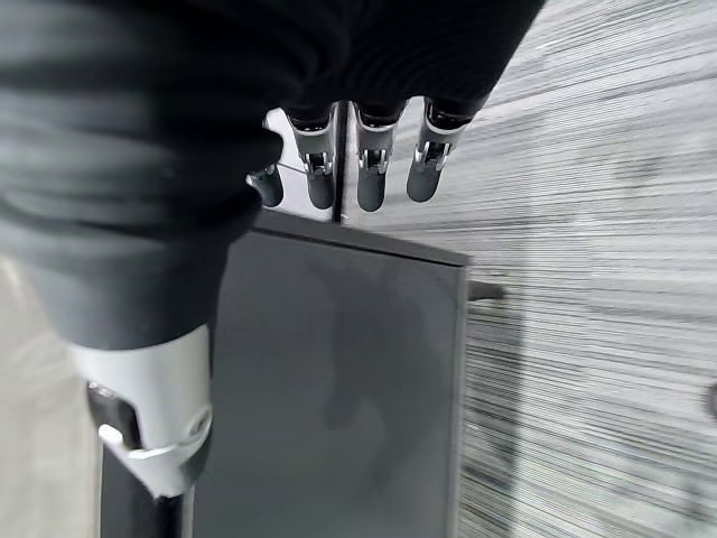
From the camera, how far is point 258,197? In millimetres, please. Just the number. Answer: 73
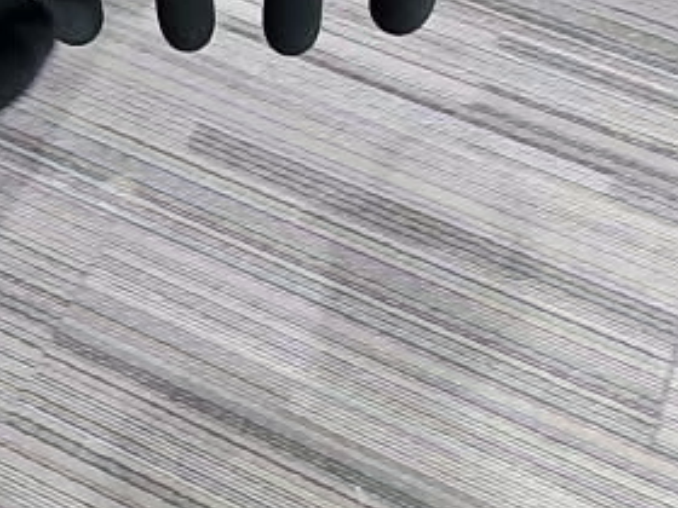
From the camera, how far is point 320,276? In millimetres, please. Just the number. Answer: 639
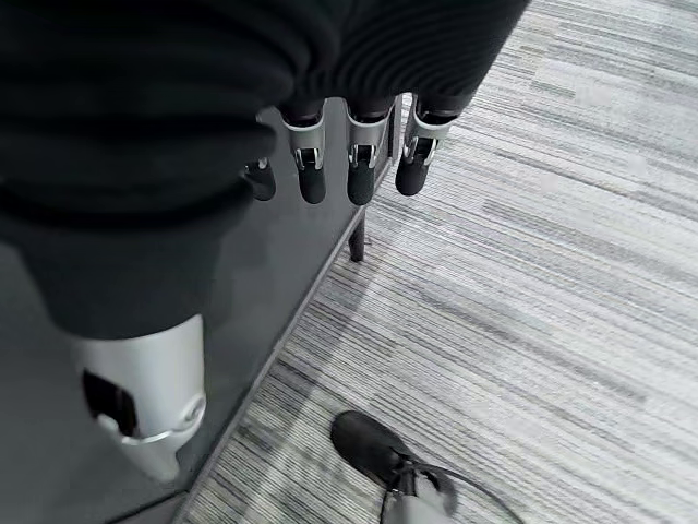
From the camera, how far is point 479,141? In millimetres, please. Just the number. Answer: 685
